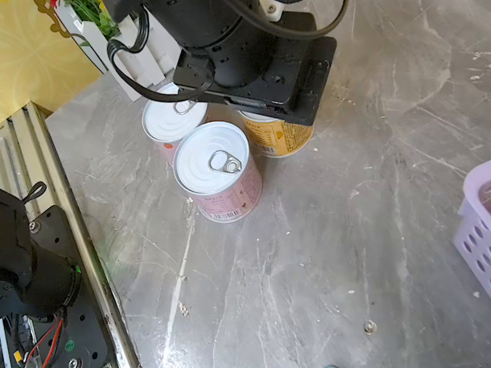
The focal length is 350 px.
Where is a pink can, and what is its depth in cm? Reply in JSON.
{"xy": [215, 169], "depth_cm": 31.8}
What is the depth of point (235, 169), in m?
0.312
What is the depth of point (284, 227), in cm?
33.8
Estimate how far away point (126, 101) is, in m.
0.487
